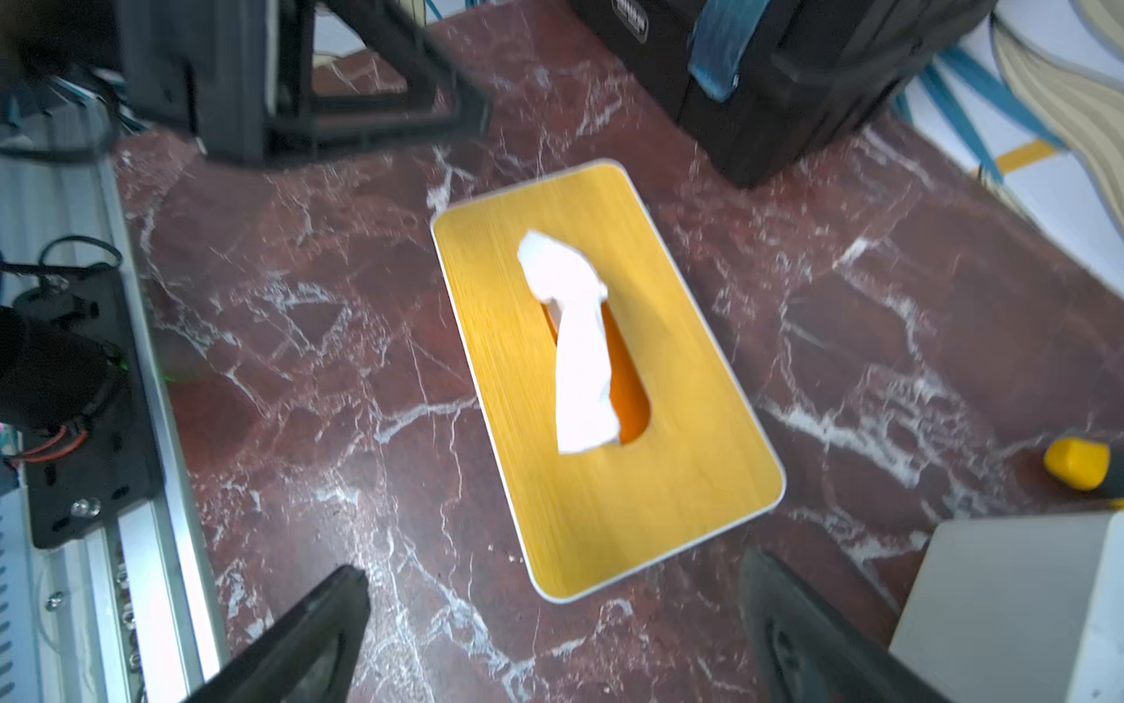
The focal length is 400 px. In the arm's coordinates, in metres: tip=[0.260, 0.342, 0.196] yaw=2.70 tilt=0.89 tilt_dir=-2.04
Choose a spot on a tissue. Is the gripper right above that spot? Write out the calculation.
Tissue: at (564, 282)
Where the gripper would land: (545, 556)
Gap right in the picture ≈ 0.004 m
Gap up in the picture ≈ 0.097 m
Picture right, in the arm's axes = (cos(yaw), sin(yaw)) = (cos(2.70), sin(2.70)) = (-0.904, 0.427)
Picture up, in the arm's axes = (-sin(yaw), cos(yaw)) = (-0.427, -0.904)
Move = gap right * picture right + gap up * picture up = 0.004 * (-0.904, 0.427) + 0.097 * (-0.427, -0.904) = (-0.045, -0.086) m
Goal = tip + move = (0.260, 0.342) + (-0.045, -0.086) = (0.215, 0.256) m
Distance to move = sqrt((-0.045)^2 + (-0.086)^2) = 0.097 m
Lined up (within 0.02 m)? 0.097 >= 0.02, so no
